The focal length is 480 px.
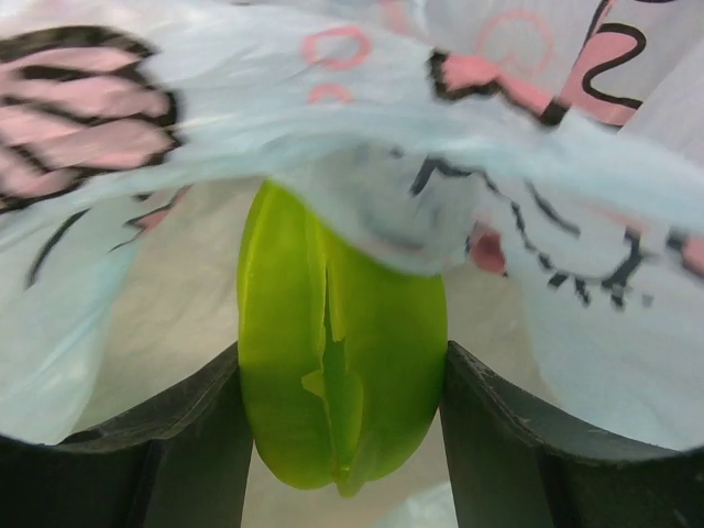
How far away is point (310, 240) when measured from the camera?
0.107 meters

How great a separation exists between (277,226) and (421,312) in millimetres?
42

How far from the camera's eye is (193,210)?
0.204 metres

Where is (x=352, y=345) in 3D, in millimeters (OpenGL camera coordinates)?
(0, -19, -110)

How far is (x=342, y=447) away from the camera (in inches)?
4.56

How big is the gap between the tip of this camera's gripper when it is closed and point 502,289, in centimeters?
7.7

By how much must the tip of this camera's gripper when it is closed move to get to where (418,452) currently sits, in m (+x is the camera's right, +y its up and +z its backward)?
(0.030, -0.057, -0.066)

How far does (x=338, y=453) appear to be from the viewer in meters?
0.116

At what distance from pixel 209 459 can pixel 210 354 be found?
0.440 feet

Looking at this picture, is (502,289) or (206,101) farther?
(502,289)

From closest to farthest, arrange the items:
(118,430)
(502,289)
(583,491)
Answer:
(583,491), (118,430), (502,289)

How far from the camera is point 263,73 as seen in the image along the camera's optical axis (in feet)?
0.318

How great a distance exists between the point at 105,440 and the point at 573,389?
0.183m

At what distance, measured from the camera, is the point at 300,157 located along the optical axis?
102mm

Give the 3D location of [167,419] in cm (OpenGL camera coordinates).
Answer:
(-3.2, -2.7, -8.2)

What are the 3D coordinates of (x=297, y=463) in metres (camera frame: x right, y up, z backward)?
(-0.014, -0.050, -0.119)

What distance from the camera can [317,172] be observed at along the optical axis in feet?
0.342

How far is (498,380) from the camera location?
10.7cm

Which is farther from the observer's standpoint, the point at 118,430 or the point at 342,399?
the point at 342,399

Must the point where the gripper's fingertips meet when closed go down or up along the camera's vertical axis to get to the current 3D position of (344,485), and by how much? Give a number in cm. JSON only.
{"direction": "down", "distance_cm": 2.8}

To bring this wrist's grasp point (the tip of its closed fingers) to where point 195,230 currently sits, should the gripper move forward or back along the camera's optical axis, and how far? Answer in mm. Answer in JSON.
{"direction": "forward", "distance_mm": 58}

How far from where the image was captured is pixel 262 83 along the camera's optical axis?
97 mm

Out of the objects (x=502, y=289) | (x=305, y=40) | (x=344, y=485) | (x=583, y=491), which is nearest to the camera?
(x=583, y=491)

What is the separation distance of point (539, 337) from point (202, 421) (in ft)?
0.496

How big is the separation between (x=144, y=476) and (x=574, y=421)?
0.231ft

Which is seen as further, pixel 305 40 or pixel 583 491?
pixel 305 40

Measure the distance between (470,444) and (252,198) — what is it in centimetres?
13.4
